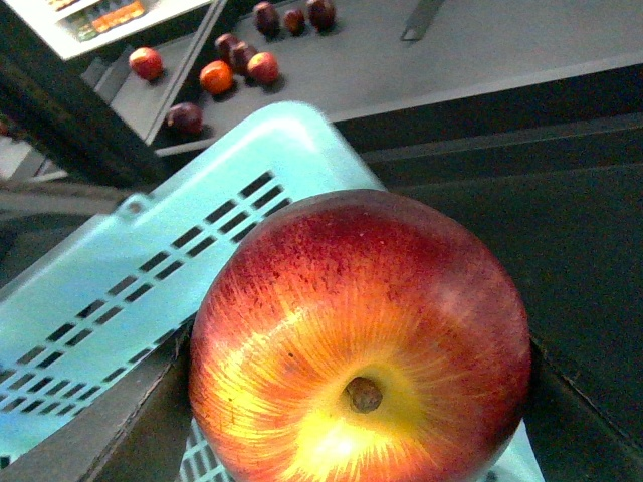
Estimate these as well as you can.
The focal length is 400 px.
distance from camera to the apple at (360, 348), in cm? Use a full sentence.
The z-distance from the camera to the apple at (360, 348) is 6.7 cm.
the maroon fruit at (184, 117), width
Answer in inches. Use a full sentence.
The real-world width of the maroon fruit at (184, 117) is close to 3.5 in.
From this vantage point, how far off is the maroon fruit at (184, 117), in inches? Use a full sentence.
The distance from the camera to the maroon fruit at (184, 117) is 38.7 in.
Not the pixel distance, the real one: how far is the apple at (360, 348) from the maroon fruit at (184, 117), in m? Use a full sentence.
The apple at (360, 348) and the maroon fruit at (184, 117) are 1.034 m apart.
